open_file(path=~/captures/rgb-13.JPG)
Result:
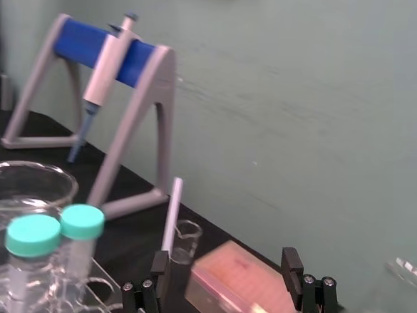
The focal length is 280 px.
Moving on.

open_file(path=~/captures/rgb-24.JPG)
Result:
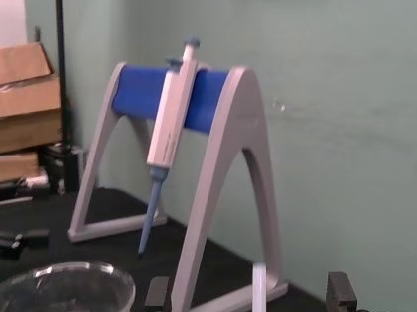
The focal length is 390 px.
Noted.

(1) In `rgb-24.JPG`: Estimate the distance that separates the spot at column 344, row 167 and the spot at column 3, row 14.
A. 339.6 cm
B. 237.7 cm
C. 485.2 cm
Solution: B
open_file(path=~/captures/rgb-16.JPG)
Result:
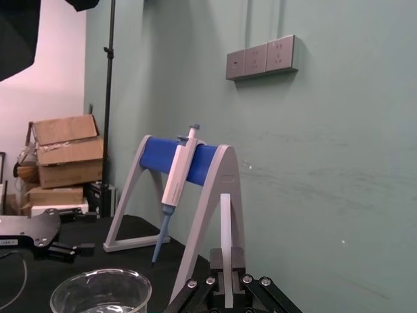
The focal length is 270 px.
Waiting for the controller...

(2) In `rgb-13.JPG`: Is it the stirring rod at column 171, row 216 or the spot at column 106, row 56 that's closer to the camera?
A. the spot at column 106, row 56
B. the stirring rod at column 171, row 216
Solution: B
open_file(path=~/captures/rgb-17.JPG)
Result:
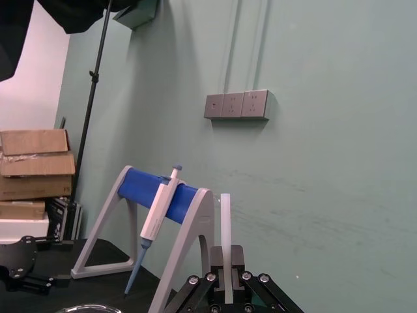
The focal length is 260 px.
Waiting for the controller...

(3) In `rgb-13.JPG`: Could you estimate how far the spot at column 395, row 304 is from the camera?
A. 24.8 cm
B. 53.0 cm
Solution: A
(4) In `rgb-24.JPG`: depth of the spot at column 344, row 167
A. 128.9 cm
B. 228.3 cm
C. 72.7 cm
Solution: C
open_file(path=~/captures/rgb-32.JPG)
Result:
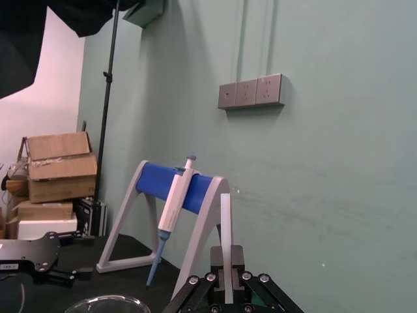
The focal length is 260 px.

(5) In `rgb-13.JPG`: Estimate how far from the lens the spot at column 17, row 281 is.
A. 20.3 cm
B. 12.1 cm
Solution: A
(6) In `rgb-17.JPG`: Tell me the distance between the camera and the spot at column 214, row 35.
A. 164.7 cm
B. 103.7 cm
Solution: B
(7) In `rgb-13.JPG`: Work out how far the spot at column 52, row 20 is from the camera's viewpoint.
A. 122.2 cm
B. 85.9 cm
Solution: A
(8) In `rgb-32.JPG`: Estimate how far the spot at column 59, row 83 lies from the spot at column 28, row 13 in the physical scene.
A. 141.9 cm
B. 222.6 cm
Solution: A
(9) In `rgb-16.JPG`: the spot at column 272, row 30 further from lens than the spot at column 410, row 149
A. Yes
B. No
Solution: A
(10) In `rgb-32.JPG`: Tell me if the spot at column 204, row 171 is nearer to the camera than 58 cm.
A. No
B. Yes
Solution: A
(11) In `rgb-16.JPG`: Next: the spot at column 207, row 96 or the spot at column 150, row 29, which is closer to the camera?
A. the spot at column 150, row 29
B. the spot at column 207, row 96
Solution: B
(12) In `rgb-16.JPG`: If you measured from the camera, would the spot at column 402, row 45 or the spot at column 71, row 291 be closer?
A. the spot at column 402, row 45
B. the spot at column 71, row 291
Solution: B
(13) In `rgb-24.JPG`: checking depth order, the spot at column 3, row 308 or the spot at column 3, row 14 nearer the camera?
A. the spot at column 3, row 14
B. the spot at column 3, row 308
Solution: B
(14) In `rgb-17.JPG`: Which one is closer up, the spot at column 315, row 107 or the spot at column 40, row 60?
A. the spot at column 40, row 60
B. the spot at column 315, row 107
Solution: B
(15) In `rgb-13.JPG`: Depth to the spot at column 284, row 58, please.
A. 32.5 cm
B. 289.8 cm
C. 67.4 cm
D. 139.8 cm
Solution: C
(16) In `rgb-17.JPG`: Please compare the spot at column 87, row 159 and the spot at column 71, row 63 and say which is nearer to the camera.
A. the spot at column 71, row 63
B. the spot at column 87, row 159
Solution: B
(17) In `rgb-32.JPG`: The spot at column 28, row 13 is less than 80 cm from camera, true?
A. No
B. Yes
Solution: A
